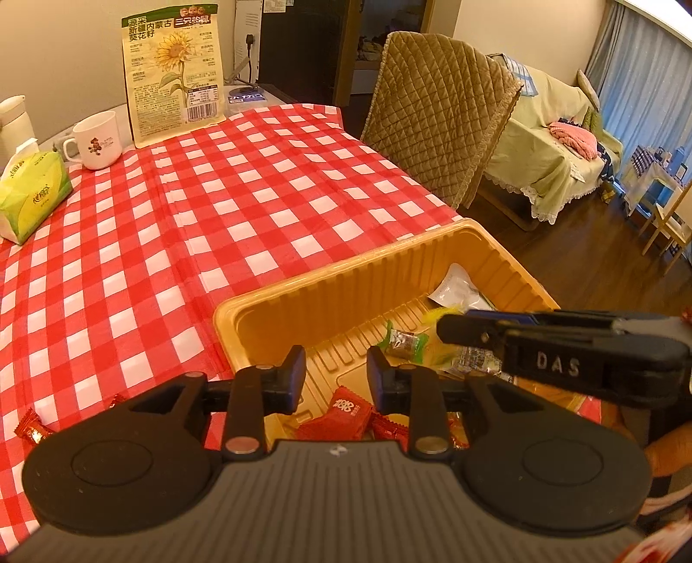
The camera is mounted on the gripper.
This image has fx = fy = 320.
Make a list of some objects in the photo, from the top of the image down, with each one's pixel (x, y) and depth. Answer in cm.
1. sunflower seed bag: [174, 72], 45.5 cm
2. brown quilted chair: [440, 108], 78.0 cm
3. white mug: [96, 137], 38.3 cm
4. pink blanket: [583, 141], 198.0 cm
5. green sofa: [526, 160], 155.1 cm
6. orange plastic basket: [337, 311], 27.3 cm
7. green candy wrapper: [409, 346], 27.3 cm
8. red candy wrapper: [347, 417], 20.9 cm
9. red candy wrapper: [382, 428], 22.0 cm

